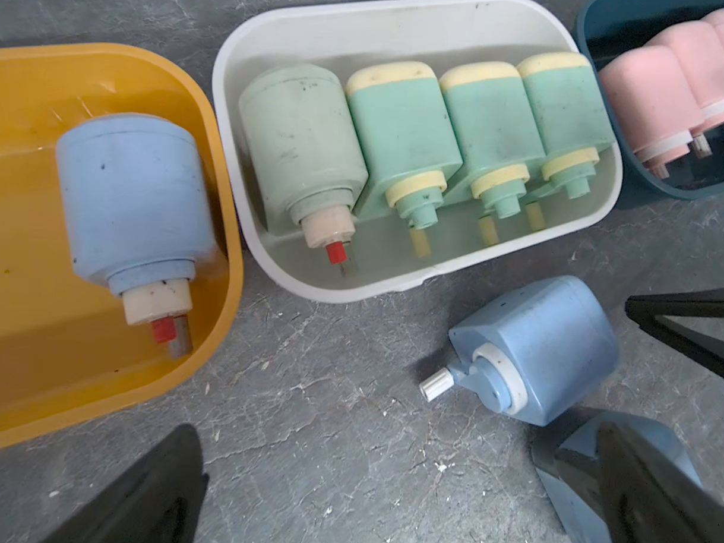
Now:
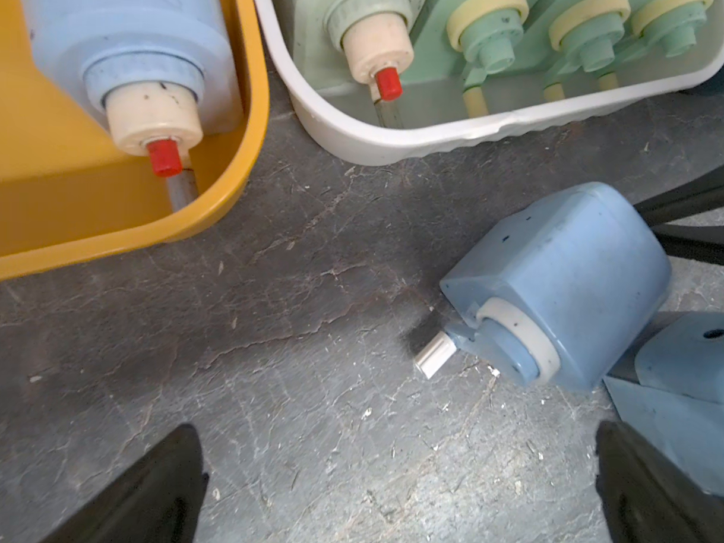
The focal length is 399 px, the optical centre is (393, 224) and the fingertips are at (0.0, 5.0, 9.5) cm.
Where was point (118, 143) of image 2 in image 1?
[130, 324]
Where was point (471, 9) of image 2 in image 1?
[401, 189]
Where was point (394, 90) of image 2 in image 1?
[341, 257]
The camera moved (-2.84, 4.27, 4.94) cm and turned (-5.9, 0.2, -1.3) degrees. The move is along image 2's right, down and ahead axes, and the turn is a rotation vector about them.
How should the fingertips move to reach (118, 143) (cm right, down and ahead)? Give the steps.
Same point in image 1: (130, 324)
Lens distortion: small, but non-square pixels can throw off triangulation
Depth ~ 12.2 cm
Right of the camera ~ -8.5 cm
Down from the camera ~ -2.3 cm
From the fingertips = (right, down, depth) - fingertips = (-8.5, -2.3, 12.2) - (0.0, 5.0, 9.5) = (-8.5, -7.3, 2.7) cm
Between the fingers? no
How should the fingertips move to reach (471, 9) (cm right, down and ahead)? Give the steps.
Same point in image 1: (401, 189)
Lens distortion: small
Without the rotation = (401, 189) rotated by (5.9, -0.2, 1.3) degrees = (401, 147)
Shift in y = 147 - 9 = 138 px
Pixels from centre = 147 - 224 = -77 px
Depth = (focal length * move down - pixels from centre * move ahead) / shift = (399 * 4.27 - (-77) * 4.94) / 138 = (1703.73 - (-380.38)) / 138 = 2084.11 / 138 = 15.1 cm
Right of the camera ~ 2.9 cm
Down from the camera ~ -7.6 cm
From the fingertips = (right, down, depth) - fingertips = (2.9, -7.6, 15.1) - (0.0, 5.0, 9.5) = (2.9, -12.6, 5.6) cm
Between the fingers? no
